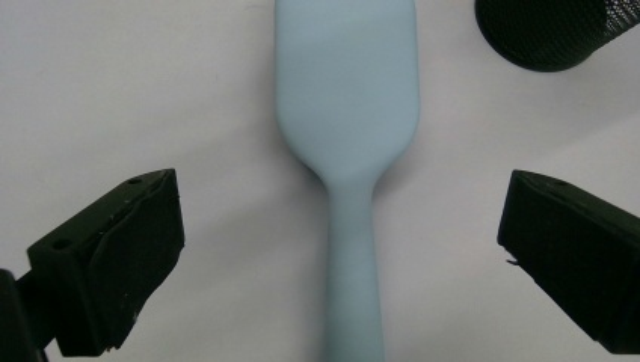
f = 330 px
Prompt: Work out how far the cup at (544, 29) is from the camera's viewpoint. I need it in cm.
Response: 17.7 centimetres

Prompt: Work out how far the brush handle at (347, 249) is from the camera's viewpoint. I need it in cm.
Response: 15.3 centimetres

Prompt: Work out how far the point at (624, 144) is from the camera's viewpoint. I need it in cm.
Response: 20.1 centimetres

Prompt: Work out how far the point at (601, 76) is from the camera's viewpoint. I need it in cm.
Response: 20.9 centimetres

Prompt: Work out how far the point at (621, 311) is from the camera's viewpoint. I need it in cm.
Response: 6.1 centimetres

Prompt: Work out how far the point at (91, 71) is from the camera's viewpoint. I need it in cm.
Response: 19.0 centimetres

Prompt: At what distance from the camera does the point at (58, 332) appear? I need it in cm.
Response: 6.0 centimetres

